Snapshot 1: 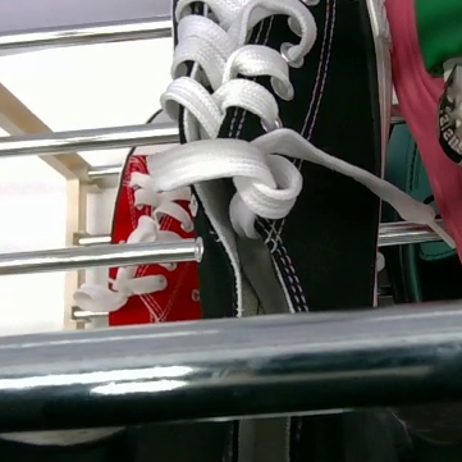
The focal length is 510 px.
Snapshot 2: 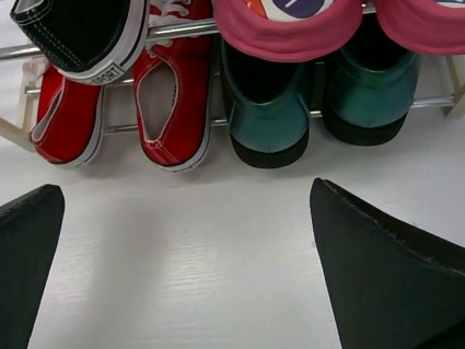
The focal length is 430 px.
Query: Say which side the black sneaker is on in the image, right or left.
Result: left
